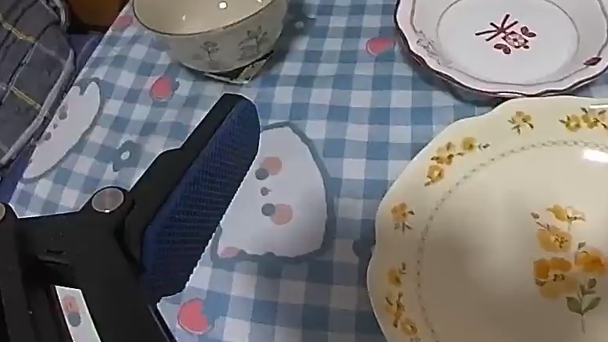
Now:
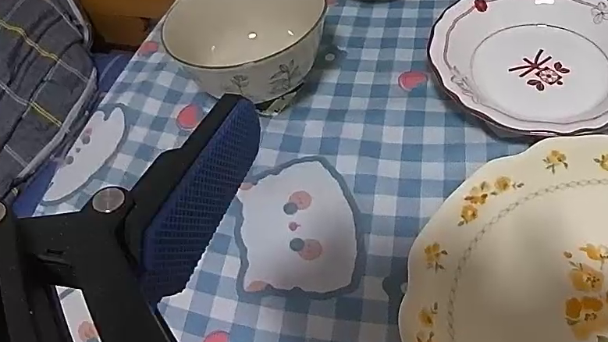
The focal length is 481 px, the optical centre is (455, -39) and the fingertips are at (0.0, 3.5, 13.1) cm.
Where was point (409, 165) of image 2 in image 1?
[377, 128]
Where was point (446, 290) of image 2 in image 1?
[413, 251]
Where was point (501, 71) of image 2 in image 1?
[467, 35]
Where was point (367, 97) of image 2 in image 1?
[335, 62]
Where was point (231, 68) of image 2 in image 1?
[201, 34]
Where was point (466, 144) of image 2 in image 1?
[433, 107]
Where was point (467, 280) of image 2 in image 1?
[435, 240]
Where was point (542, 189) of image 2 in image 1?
[507, 150]
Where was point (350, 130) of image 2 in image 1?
[319, 96]
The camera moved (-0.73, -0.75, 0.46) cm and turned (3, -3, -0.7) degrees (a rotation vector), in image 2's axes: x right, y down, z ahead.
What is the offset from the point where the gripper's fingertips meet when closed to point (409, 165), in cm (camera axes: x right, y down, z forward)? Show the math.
In image 1: (377, 128)
Lens distortion: too large to triangulate
Depth ≈ 29.8 cm
Right of the camera ≈ -3.1 cm
Down from the camera ≈ 13.5 cm
From the fingertips = (right, down, depth) − fingertips = (-3.1, 13.5, 29.8) − (0.0, 3.5, 13.1) = (-3.1, 10.0, 16.7) cm
Between the fingers? no
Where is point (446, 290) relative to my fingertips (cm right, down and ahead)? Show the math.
In image 1: (413, 251)
Lens distortion: too large to triangulate
Depth ≈ 20.5 cm
Right of the camera ≈ -0.5 cm
Down from the camera ≈ 16.9 cm
From the fingertips = (right, down, depth) − fingertips = (-0.5, 16.9, 20.5) − (0.0, 3.5, 13.1) = (-0.5, 13.4, 7.4) cm
Between the fingers? no
